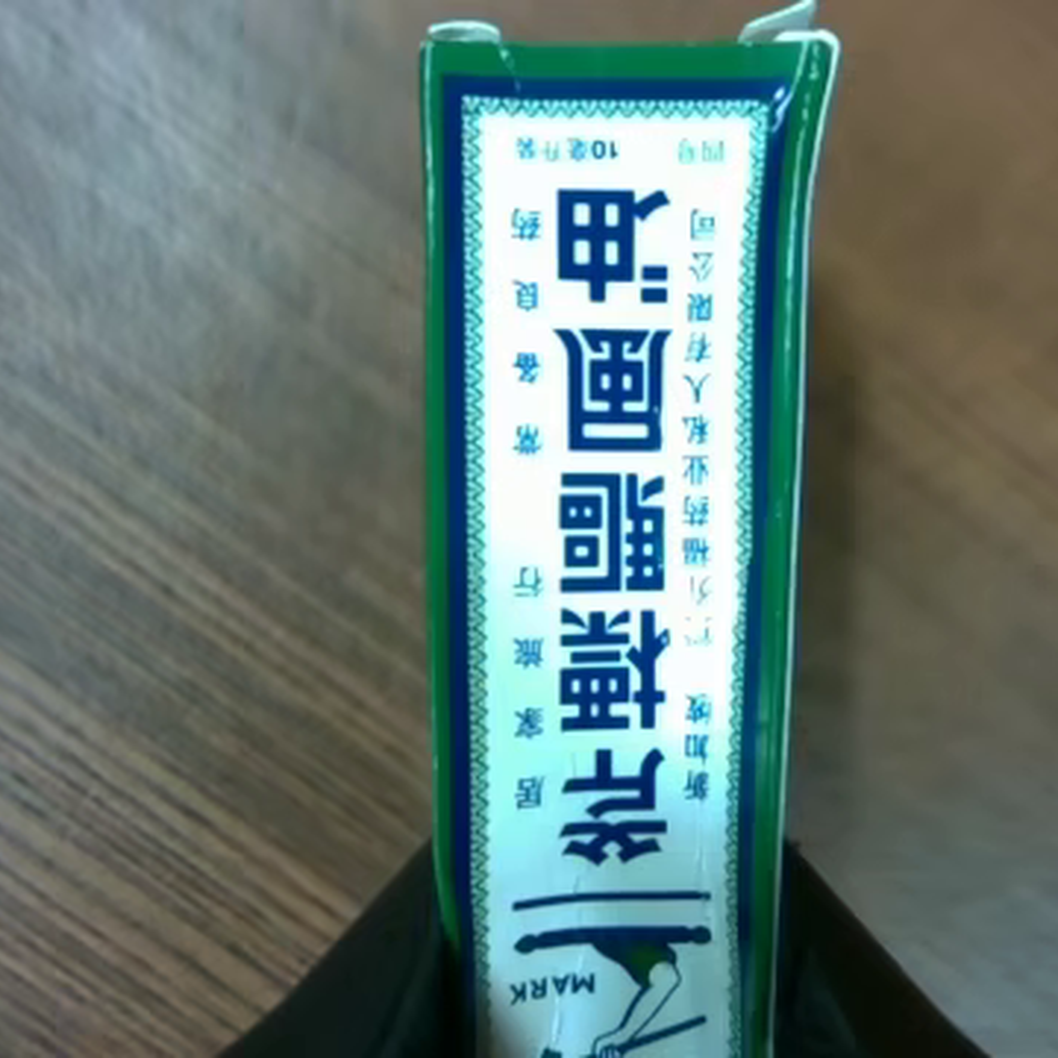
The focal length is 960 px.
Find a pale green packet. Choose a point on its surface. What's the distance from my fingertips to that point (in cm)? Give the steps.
Where the fingertips would meet: pixel (609, 876), depth ≈ 9.5 cm
Pale green packet: pixel (615, 157), depth ≈ 6.8 cm
Ahead = object depth − fingertip depth = 6.8 − 9.5 = -2.7 cm
Right of the fingertips ≈ 0.1 cm
Down from the fingertips ≈ -6.1 cm
Total distance = √(ahead² + right² + down²) = √((-2.7)² + 0.1² + (-6.1)²) = 6.7 cm
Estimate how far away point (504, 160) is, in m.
0.068
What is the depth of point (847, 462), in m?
0.112
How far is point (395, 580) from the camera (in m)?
0.107
